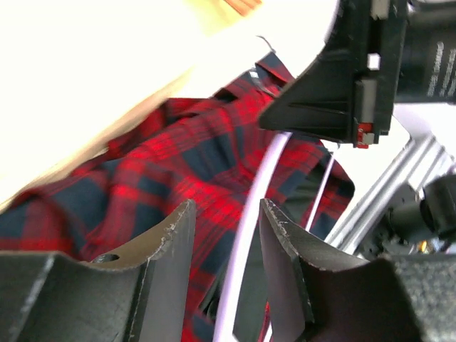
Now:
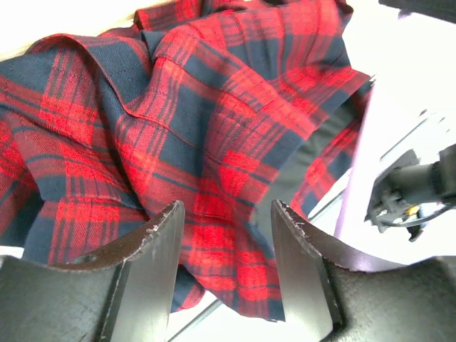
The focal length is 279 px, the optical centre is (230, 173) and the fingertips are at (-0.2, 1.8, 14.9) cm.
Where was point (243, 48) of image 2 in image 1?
[195, 150]
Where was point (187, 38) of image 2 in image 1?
[135, 162]
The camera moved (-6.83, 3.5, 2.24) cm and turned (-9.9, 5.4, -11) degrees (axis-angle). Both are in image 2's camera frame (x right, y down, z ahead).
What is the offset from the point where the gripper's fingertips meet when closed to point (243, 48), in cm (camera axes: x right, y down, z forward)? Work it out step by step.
Same point in image 1: (195, 150)
Lens distortion: small
Corrected for the turn = (195, 150) rotated by (9.9, -5.4, 11) degrees = (176, 90)
Shift in x = 176 - 243 = -67 px
Pixels from centre = 176 - 230 = -54 px
Depth = (focal length · move right - pixels from centre · move ahead) / shift = (279 · (-6.83) - (-54) · 2.24) / (-67) = (-1905.57 - (-120.96)) / (-67) = -1784.61 / (-67) = 26.6 cm
Right of the camera = (x - centre x) · depth / focal length = (243 - 230) · 26.6 / 279 = 1.2 cm
Down from the camera = (y - centre y) · depth / focal length = (48 - 173) · 26.6 / 279 = -11.9 cm
From the fingertips = (right, down, depth) - fingertips = (1.2, -11.9, 26.6) - (-0.2, 1.8, 14.9) = (1.4, -13.7, 11.7) cm
Between the fingers? no
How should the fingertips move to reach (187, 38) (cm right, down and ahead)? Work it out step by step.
Same point in image 1: (135, 162)
Lens distortion: small
Corrected for the turn = (135, 162) rotated by (9.9, -5.4, 11) degrees = (110, 90)
Shift in x = 110 - 187 = -77 px
Pixels from centre = 110 - 230 = -120 px
Depth = (focal length · move right - pixels from centre · move ahead) / shift = (279 · (-6.83) - (-120) · 2.24) / (-77) = (-1905.57 - (-268.8)) / (-77) = -1636.77 / (-77) = 21.3 cm
Right of the camera = (x - centre x) · depth / focal length = (187 - 230) · 21.3 / 279 = -3.3 cm
Down from the camera = (y - centre y) · depth / focal length = (38 - 173) · 21.3 / 279 = -10.3 cm
From the fingertips = (right, down, depth) - fingertips = (-3.3, -10.3, 21.3) - (-0.2, 1.8, 14.9) = (-3.1, -12.1, 6.4) cm
Between the fingers? no
